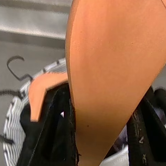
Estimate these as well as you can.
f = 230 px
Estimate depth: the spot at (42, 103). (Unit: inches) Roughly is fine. 21in
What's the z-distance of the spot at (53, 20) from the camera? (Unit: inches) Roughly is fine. 34in
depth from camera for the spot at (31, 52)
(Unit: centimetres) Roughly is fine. 99cm
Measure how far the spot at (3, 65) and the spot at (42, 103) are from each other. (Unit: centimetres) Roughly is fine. 52cm
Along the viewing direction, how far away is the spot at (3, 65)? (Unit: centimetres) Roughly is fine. 97cm
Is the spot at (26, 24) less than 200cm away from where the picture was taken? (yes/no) yes
